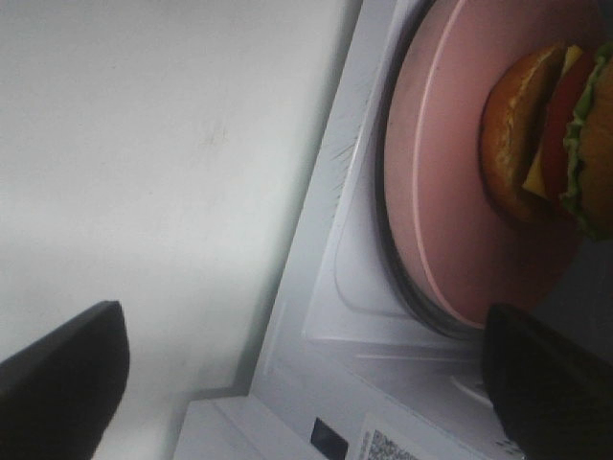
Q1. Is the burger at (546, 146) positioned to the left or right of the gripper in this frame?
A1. right

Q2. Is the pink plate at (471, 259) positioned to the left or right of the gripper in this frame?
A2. right

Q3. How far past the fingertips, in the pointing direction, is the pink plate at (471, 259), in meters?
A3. Something like 0.161 meters.

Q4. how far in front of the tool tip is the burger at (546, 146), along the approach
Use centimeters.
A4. That'd be 14.3 centimeters.

